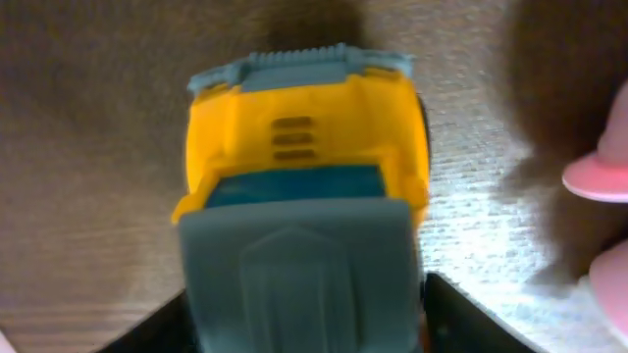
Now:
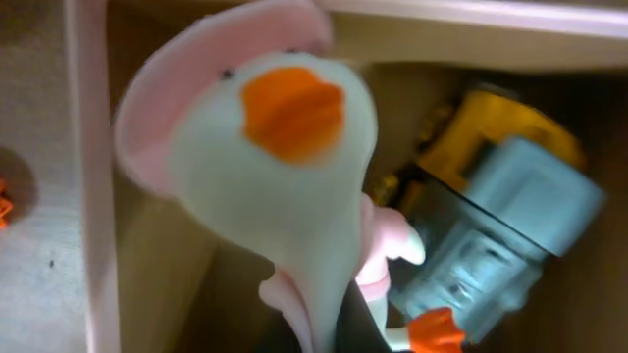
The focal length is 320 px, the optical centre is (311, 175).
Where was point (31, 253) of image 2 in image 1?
out of view
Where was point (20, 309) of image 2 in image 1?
out of view
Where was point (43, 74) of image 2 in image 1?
out of view
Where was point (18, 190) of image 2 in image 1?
out of view
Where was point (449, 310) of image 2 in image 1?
out of view
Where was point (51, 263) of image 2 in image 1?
out of view
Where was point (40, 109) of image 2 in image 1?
out of view
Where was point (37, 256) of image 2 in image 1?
out of view
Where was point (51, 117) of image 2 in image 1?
out of view
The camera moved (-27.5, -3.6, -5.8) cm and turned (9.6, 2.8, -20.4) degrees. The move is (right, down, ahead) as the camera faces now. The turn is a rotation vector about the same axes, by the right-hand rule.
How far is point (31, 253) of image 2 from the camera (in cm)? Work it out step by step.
Same point in image 1: out of view, so can't triangulate
Depth by eye ≈ 22.4 cm
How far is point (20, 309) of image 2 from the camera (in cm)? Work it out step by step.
Same point in image 1: out of view, so can't triangulate
Depth by eye ≈ 23.6 cm
